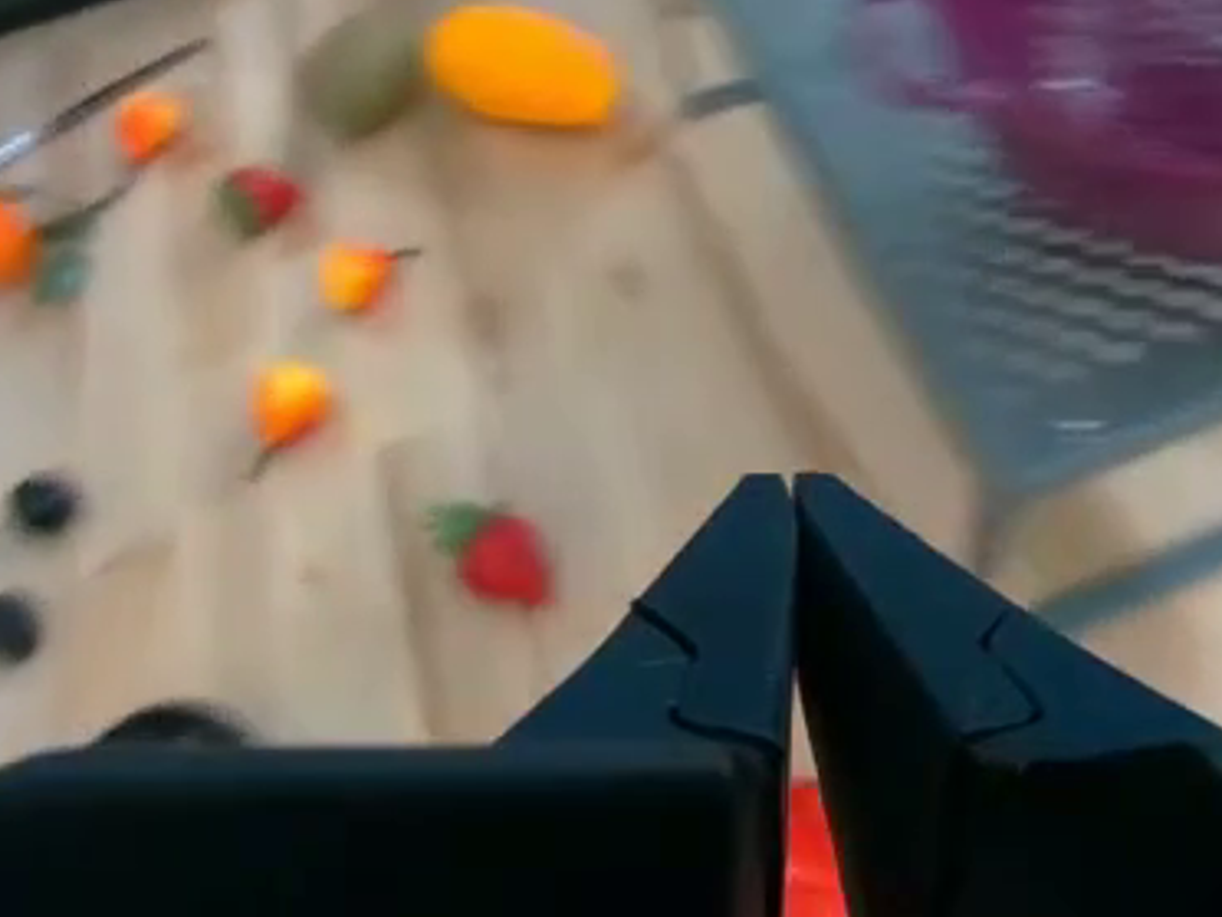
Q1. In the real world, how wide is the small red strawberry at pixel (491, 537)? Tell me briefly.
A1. About 3.4 cm across.

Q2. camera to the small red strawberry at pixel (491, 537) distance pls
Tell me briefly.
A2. About 39.6 cm from the camera.

